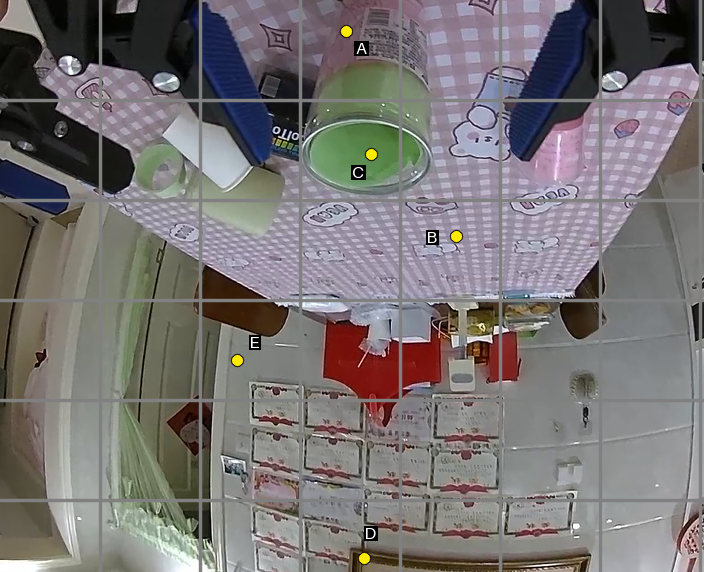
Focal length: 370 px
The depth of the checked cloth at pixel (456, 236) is 22.4 in.
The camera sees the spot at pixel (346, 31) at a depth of 7.0 in.
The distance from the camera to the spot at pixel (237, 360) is 67.7 in.
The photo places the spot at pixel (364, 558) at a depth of 48.9 in.
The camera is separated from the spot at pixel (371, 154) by 8.2 in.
